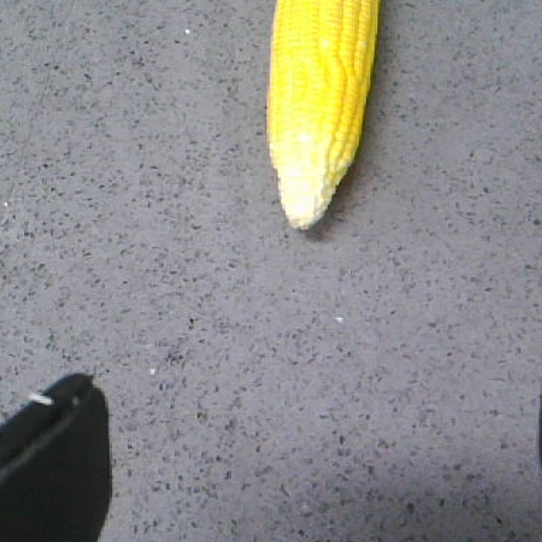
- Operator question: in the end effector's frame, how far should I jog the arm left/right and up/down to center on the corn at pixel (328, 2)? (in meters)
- Right 0.001 meters, up 0.055 meters.
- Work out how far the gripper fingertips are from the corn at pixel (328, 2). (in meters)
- 0.251 meters.
